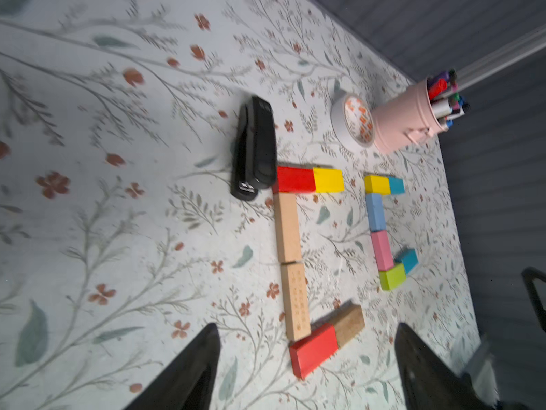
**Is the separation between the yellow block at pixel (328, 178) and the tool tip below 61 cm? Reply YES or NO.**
YES.

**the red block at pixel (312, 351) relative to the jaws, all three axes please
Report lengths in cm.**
Right 0.7 cm, down 16.4 cm, forward 9.7 cm.

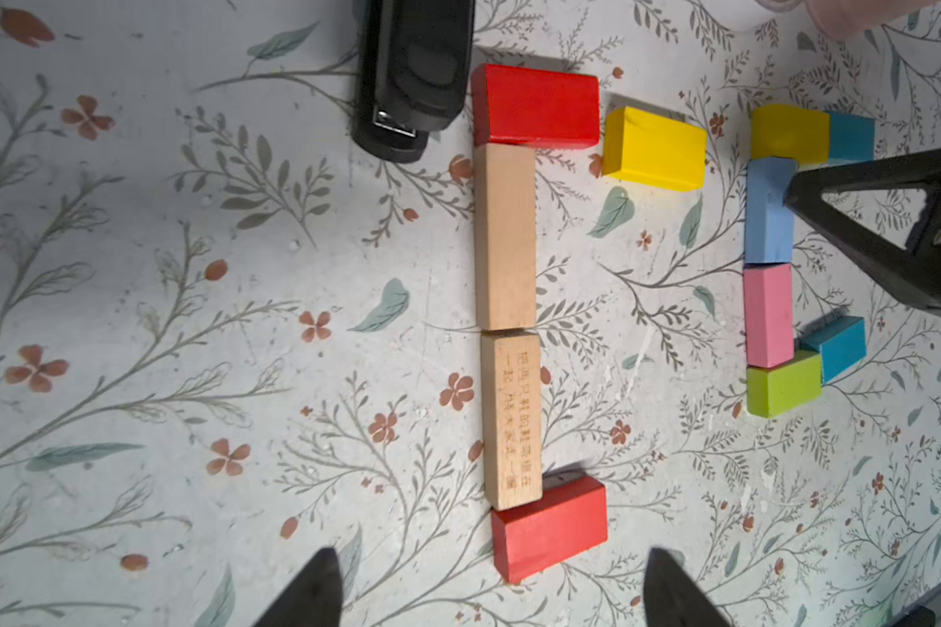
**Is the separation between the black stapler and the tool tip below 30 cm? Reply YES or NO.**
YES.

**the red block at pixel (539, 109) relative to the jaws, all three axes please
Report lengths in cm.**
Right 2.2 cm, up 7.1 cm, forward 15.5 cm.

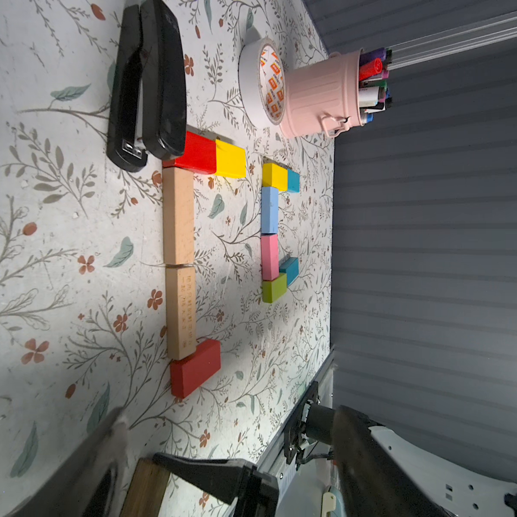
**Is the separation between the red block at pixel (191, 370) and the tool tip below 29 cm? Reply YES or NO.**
YES.

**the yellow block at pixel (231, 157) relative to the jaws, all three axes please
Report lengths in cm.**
Right 0.3 cm, up 4.0 cm, forward 25.2 cm.

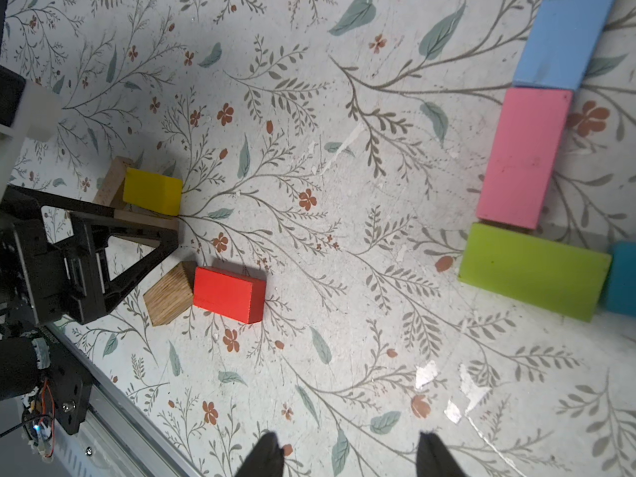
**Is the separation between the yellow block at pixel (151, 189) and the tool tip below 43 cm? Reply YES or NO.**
YES.

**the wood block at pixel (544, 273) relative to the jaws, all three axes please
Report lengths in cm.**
Right 9.0 cm, up 1.2 cm, forward 7.8 cm.

